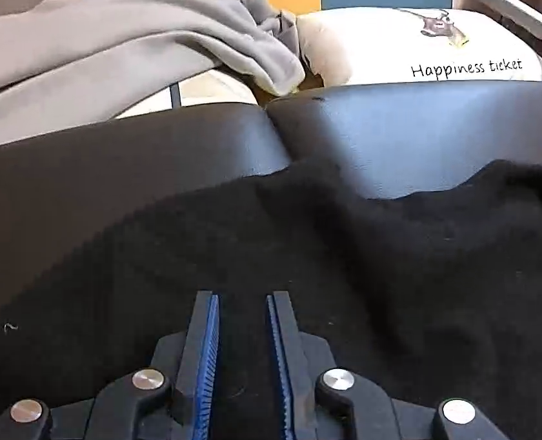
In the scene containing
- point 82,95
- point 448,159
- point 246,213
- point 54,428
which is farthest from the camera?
point 82,95

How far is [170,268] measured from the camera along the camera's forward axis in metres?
0.18

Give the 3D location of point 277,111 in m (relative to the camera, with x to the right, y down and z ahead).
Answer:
(0.006, -0.088, 0.315)

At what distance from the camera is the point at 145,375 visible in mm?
78

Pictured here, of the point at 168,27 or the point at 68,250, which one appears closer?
the point at 68,250

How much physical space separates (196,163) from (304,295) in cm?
13.5

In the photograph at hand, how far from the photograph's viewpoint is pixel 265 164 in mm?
268

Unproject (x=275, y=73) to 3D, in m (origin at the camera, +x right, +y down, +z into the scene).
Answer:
(0.009, -0.231, 0.600)

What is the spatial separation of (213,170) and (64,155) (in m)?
0.12

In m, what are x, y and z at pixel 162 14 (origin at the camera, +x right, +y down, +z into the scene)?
(-0.160, -0.308, 0.523)

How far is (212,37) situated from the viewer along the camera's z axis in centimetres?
54.1

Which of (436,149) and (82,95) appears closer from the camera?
(436,149)

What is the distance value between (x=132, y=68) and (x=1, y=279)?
0.37m

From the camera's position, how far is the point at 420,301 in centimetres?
17.0

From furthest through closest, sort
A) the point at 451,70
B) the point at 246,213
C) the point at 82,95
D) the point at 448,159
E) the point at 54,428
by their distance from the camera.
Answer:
the point at 451,70
the point at 82,95
the point at 448,159
the point at 246,213
the point at 54,428

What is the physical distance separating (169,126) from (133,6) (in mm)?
371

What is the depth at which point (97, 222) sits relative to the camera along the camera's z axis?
9.10 inches

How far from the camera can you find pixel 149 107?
49.2cm

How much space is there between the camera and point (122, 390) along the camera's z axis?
0.239 ft

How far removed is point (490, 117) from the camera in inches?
12.60

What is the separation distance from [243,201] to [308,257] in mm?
46

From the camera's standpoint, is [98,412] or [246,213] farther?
[246,213]

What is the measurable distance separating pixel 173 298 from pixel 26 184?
172 mm
